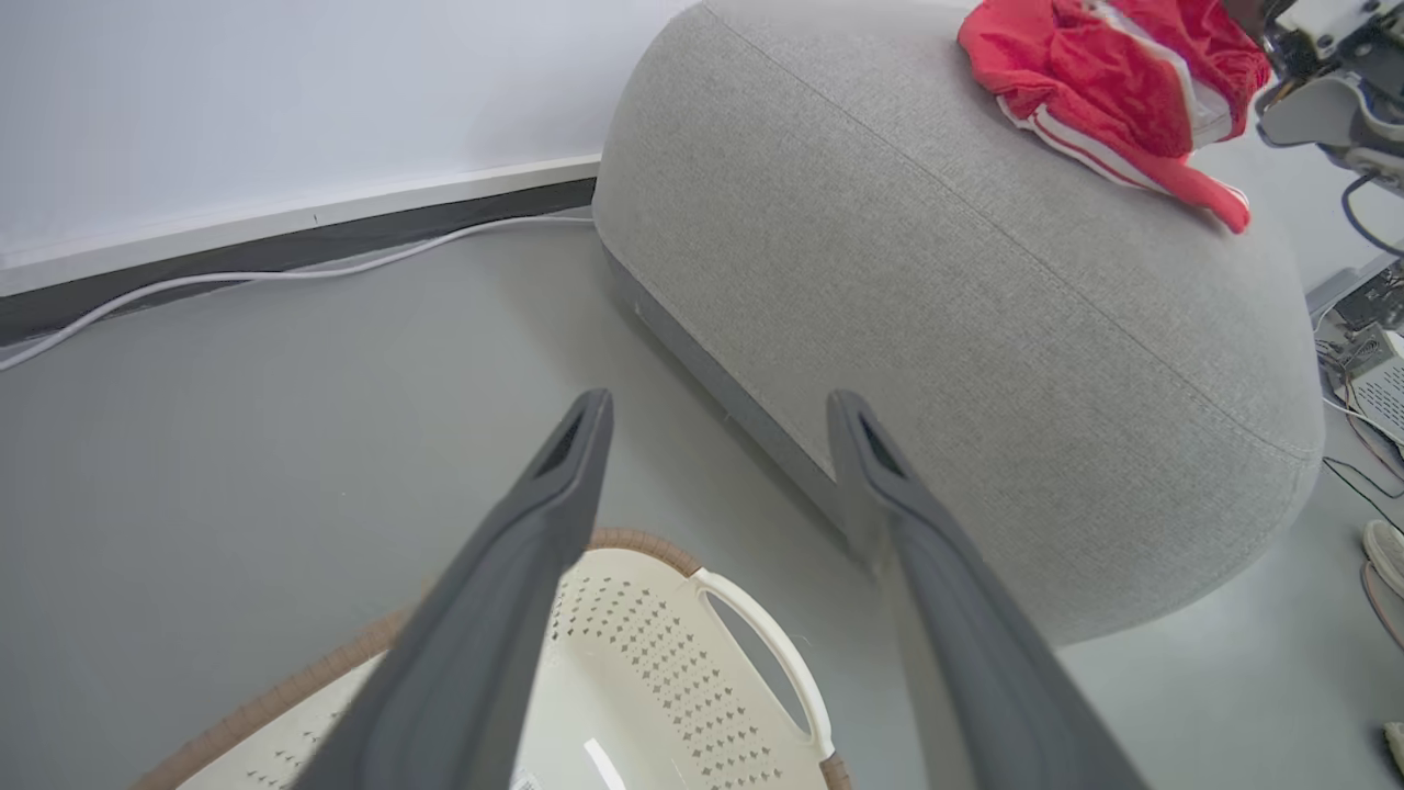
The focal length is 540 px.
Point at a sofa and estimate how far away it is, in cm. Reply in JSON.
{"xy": [933, 274], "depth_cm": 30.5}
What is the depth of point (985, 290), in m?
0.294
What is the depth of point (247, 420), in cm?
36.0
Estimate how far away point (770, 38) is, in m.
0.344
